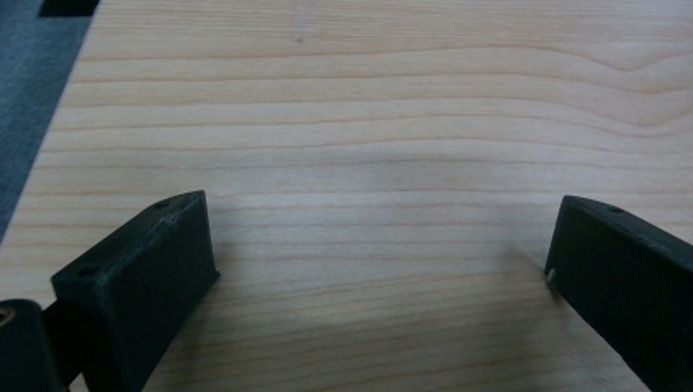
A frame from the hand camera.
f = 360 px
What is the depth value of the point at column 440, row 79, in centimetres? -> Roughly 12.7 centimetres from the viewpoint.
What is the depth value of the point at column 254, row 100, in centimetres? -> Roughly 12.2 centimetres from the viewpoint.
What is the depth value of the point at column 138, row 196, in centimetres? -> Roughly 10.6 centimetres from the viewpoint.
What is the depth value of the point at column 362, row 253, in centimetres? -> Roughly 10.0 centimetres from the viewpoint.
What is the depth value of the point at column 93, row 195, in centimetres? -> Roughly 10.7 centimetres from the viewpoint.
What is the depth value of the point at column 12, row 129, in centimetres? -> Roughly 82.1 centimetres from the viewpoint.
